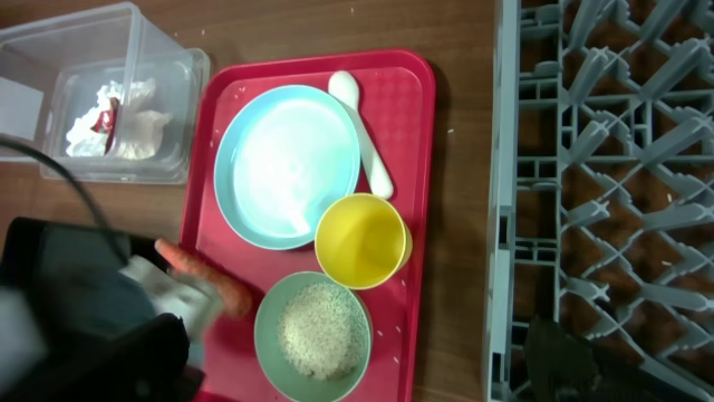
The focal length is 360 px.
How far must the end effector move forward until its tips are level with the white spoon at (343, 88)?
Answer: Approx. 34 centimetres.
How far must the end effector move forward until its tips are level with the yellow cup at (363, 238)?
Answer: Approx. 24 centimetres.
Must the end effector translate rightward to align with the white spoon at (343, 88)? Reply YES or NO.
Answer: NO
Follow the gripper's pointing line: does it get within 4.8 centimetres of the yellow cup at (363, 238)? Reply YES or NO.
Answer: NO
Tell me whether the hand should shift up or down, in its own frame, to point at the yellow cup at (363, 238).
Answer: Down.
